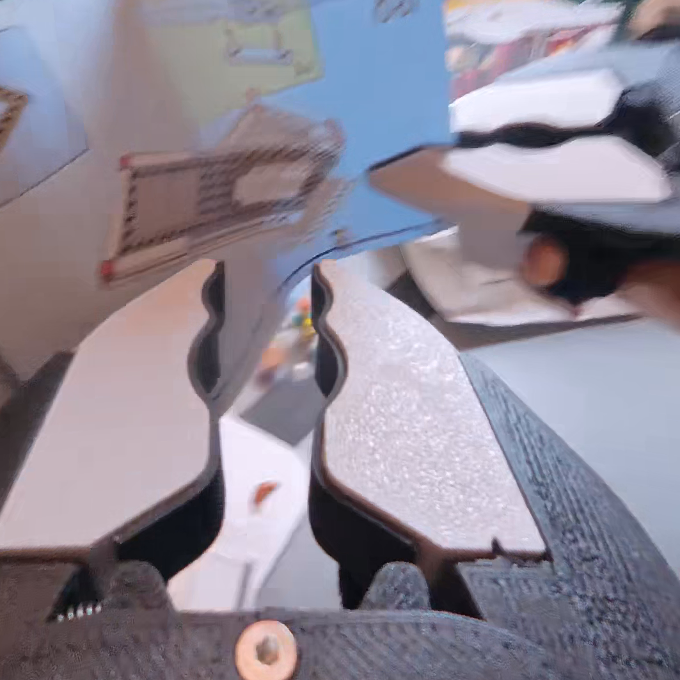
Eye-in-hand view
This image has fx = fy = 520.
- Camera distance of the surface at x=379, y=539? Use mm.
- It's roughly 71 mm from the lens.
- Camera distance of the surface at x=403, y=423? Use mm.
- It's roughly 84 mm from the lens.
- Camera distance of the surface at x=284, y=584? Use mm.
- It's roughly 301 mm from the lens.
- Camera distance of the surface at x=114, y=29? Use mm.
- It's roughly 125 mm from the lens.
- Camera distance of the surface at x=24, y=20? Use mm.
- It's roughly 106 mm from the lens.
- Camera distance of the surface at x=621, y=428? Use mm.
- It's roughly 376 mm from the lens.
